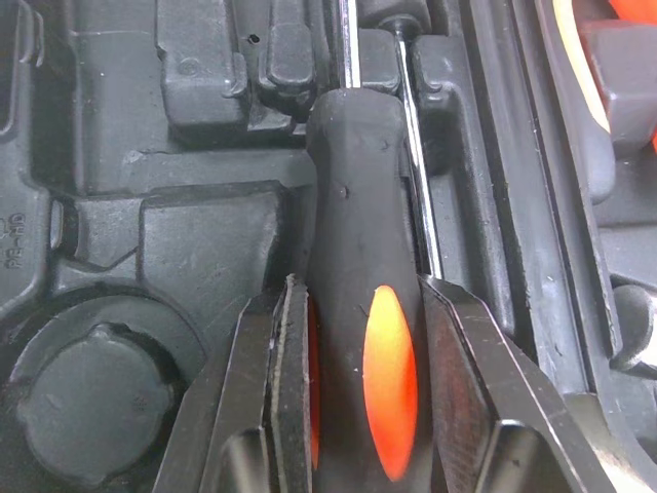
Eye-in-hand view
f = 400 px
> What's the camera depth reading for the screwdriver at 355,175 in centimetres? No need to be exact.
9
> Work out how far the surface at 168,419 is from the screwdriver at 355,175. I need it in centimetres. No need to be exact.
7
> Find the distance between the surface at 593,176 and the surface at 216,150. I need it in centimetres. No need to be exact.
11
